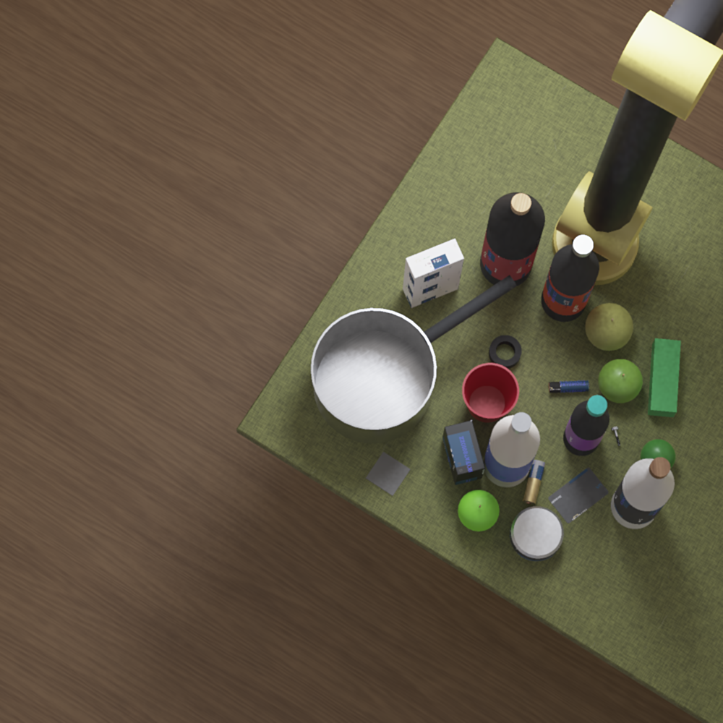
From where the picture was taken, the box located at column 432, row 273 is about 3.57 meters away.
The distance between the lens and the bottle located at column 586, row 426 is 3.50 meters.
Measured from the camera, the surface at column 332, row 577 is 4.23 meters away.
The image puts the surface at column 690, row 22 at a depth of 3.13 meters.
Of the surface at column 181, row 695 and the surface at column 408, row 419, the camera is closer to the surface at column 408, row 419.
The surface at column 63, row 57 sits 4.50 meters from the camera.
Along the camera's viewing axis, the surface at column 485, row 507 is 3.57 meters out.
